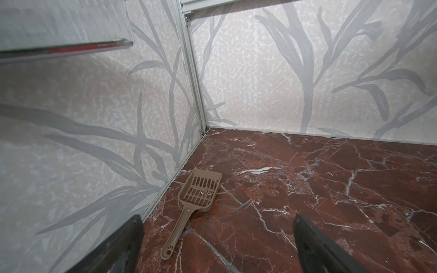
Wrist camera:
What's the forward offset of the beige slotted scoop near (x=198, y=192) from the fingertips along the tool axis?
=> About 23.0 centimetres along the axis.
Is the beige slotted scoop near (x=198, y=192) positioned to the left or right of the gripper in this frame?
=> My answer: left.
